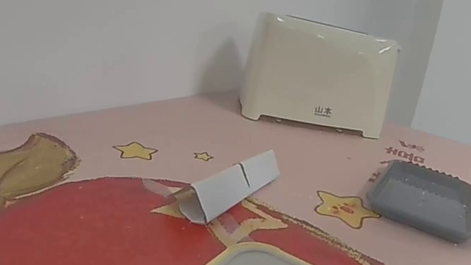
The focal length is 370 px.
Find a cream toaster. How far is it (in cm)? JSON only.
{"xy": [318, 73], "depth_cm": 53.6}
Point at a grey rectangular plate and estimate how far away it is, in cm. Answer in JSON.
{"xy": [423, 198], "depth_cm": 36.7}
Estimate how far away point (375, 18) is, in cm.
148.1
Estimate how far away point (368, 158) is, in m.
0.474
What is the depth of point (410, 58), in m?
1.398
